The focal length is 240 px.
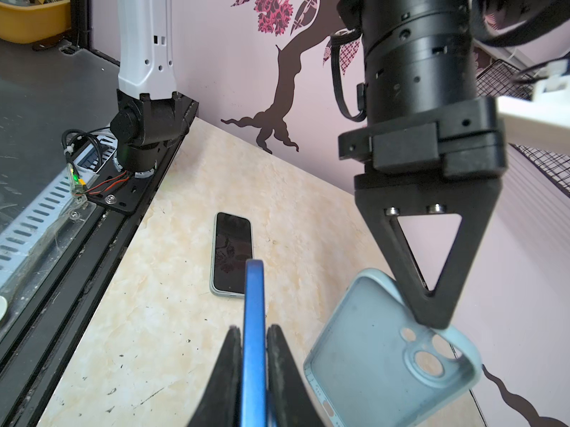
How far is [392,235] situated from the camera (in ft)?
0.51

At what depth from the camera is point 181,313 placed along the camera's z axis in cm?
31.7

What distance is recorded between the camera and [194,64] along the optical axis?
0.59 m

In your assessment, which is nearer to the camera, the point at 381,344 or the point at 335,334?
the point at 381,344

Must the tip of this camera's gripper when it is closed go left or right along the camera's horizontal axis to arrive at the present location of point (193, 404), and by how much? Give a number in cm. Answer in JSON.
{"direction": "left", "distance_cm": 9.5}

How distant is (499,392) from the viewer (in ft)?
1.81

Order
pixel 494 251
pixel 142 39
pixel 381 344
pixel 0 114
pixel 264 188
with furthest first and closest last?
pixel 494 251 > pixel 264 188 > pixel 0 114 > pixel 142 39 > pixel 381 344

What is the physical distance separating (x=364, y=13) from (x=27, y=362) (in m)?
0.41

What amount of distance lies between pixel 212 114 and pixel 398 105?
0.64 metres

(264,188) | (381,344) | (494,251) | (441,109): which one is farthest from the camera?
(494,251)

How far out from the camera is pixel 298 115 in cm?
69.2

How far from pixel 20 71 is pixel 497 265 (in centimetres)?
107.3

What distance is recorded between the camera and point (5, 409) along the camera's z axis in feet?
0.62

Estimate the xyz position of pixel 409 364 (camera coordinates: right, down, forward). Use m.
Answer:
(0.077, 0.090, 0.166)

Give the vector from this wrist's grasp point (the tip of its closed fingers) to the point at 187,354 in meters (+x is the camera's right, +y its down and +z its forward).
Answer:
(-0.113, 0.119, 0.199)

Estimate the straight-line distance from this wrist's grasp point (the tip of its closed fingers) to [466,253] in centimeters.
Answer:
11.4

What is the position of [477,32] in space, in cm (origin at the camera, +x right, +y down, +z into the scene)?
(10.9, -9.7, 14.9)

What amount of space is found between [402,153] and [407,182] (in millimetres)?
25

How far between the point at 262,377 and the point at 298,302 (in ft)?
1.27

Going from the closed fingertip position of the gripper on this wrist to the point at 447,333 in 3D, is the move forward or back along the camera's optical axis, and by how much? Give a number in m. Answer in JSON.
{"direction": "forward", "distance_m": 0.052}

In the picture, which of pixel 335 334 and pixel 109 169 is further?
pixel 109 169

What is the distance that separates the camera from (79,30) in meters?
0.50

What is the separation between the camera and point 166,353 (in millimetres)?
282

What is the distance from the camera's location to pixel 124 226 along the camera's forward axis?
34.0 cm

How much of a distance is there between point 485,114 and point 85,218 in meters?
0.42

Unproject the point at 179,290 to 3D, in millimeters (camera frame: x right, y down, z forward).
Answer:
(-154, 104, 332)

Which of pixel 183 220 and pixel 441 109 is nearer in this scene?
pixel 441 109
